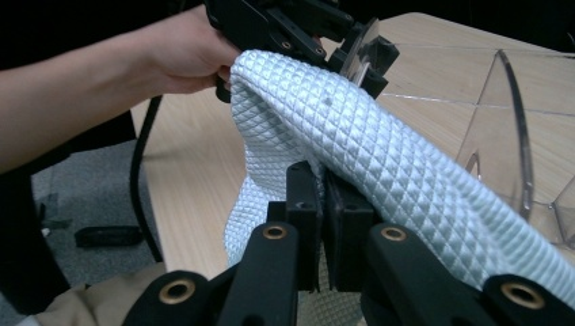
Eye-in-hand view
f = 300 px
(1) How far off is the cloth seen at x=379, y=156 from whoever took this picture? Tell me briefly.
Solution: About 7.7cm.
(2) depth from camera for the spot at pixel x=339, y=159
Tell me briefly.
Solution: Depth: 8.0cm.
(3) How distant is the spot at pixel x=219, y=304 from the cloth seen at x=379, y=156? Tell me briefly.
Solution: Straight line: 5.2cm.
